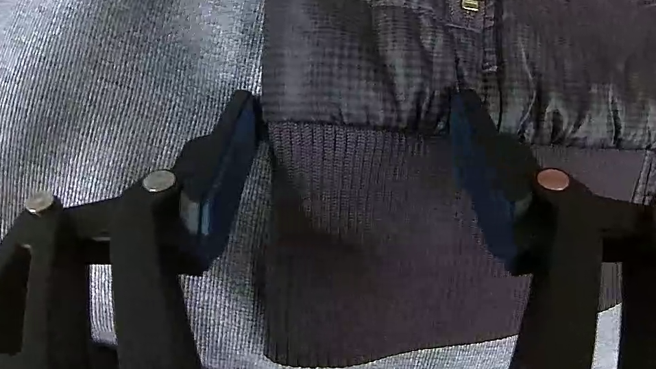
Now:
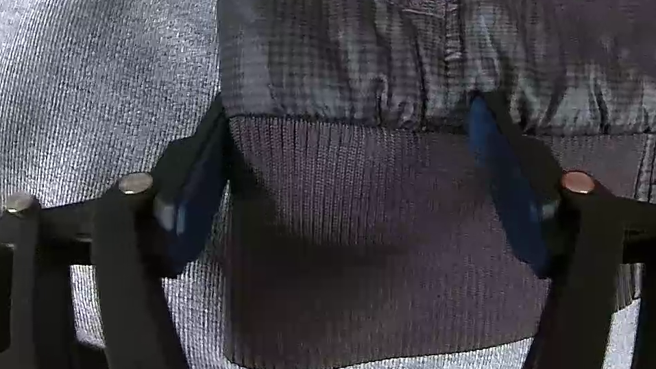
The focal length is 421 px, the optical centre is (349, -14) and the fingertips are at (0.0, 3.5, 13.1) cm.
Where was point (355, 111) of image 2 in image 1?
[401, 121]
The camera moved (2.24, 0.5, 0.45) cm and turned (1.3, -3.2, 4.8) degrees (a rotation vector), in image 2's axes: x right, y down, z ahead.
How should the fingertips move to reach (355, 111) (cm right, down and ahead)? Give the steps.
Match in image 1: (401, 121)
Lens distortion: small
With the camera's turn undone = (401, 121) rotated by (-1.3, 3.2, -4.8) degrees = (437, 127)
Disparity in x = 437 − 355 = 82 px
Pixels from centre = 437 − 349 = 88 px
Depth = (focal length × move right − pixels from centre × move ahead) ÷ disparity = (421 × 2.24 − 88 × 0.45) ÷ 82 = (943.04 − 39.6) ÷ 82 = 903.44 ÷ 82 = 11.0 cm
Right of the camera = (x − centre x) × depth ÷ focal length = (355 − 349) × 11.0 ÷ 421 = 0.2 cm
Down from the camera = (y − centre y) × depth ÷ focal length = (111 − (-14)) × 11.0 ÷ 421 = 3.3 cm
Offset = (right, down, depth) − fingertips = (0.2, 3.3, 11.0) − (0.0, 3.5, 13.1) = (0.2, -0.2, -2.1) cm
Would the fingertips close on that exact spot? yes
